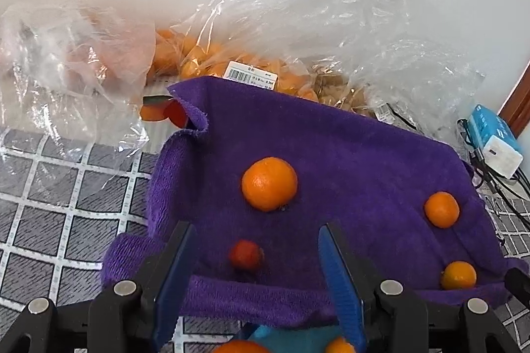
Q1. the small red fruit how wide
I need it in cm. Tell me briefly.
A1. It's about 2.2cm across.

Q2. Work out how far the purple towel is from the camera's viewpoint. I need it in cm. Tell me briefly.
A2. It's about 32.5cm away.

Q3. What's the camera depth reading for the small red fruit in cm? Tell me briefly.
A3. Roughly 18.2cm.

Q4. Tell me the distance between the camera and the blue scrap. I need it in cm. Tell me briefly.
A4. I'd estimate 17.0cm.

